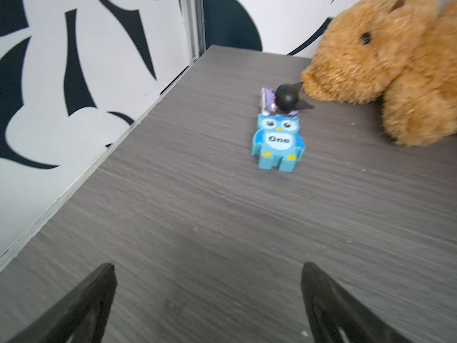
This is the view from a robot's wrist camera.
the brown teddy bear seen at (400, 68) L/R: right
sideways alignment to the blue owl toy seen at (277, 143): 8 centimetres right
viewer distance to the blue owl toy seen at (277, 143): 22 centimetres
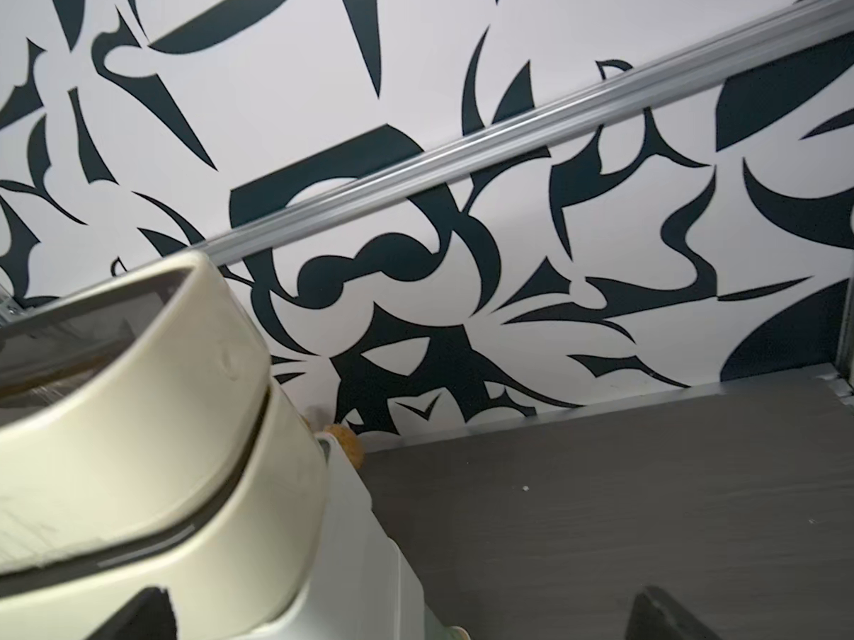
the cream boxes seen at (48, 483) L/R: left
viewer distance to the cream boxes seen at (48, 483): 17 centimetres
